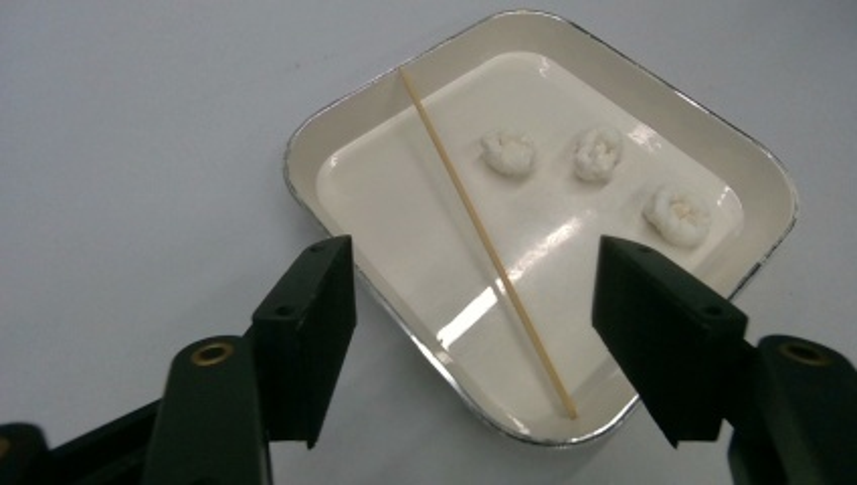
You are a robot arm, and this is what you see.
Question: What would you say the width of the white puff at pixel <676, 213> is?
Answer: roughly 2.3 centimeters

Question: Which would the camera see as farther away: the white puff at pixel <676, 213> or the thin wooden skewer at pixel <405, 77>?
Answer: the thin wooden skewer

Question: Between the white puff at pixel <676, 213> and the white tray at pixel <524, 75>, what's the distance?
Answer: roughly 9.5 centimeters

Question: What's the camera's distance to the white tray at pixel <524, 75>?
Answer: roughly 20.8 centimeters

